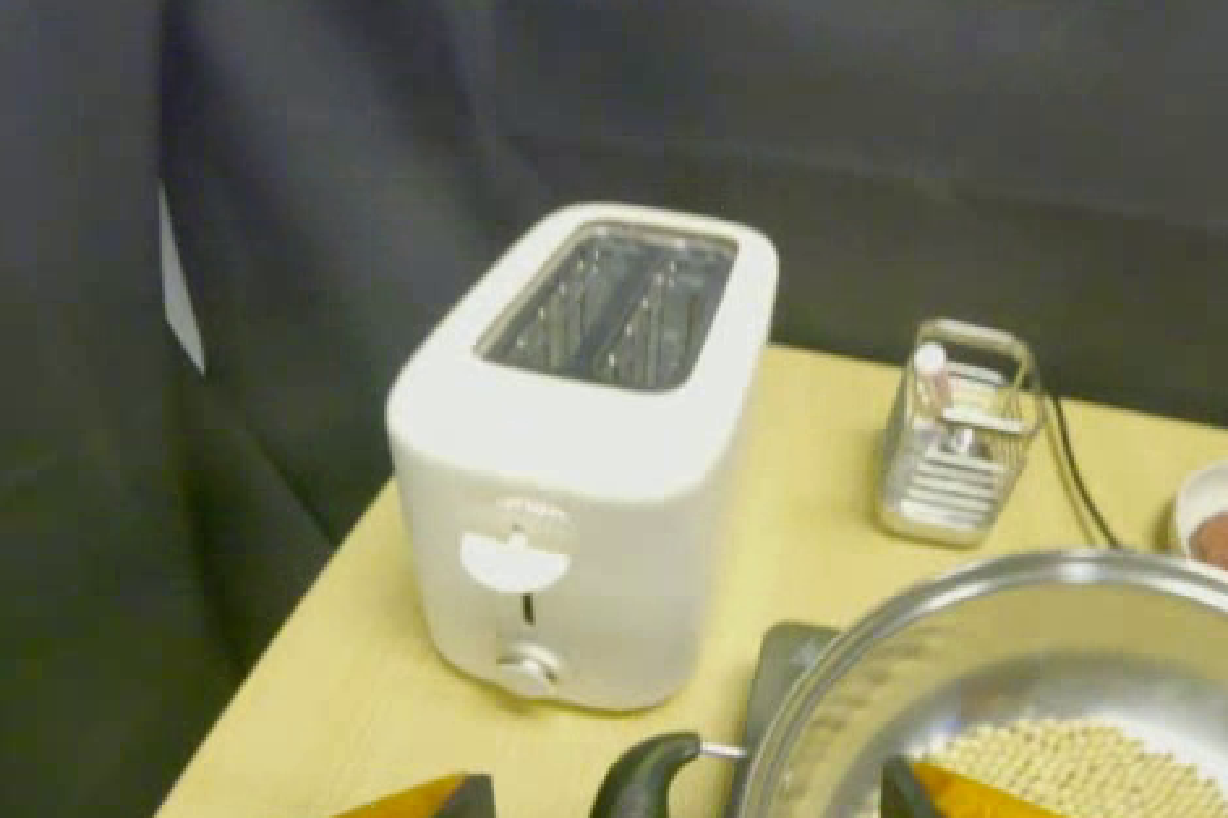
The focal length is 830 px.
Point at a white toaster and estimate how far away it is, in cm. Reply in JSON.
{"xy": [578, 474], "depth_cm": 27.4}
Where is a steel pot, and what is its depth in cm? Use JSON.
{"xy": [1124, 665], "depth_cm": 29.7}
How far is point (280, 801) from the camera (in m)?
0.295
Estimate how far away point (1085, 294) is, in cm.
62.7
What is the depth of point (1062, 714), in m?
0.299
